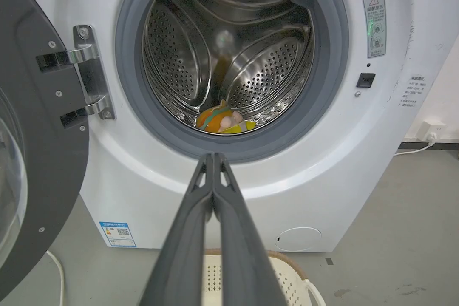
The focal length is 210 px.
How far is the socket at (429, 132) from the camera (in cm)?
91.0
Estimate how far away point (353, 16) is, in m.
0.264
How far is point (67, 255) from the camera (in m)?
0.567
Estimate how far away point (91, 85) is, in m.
0.319
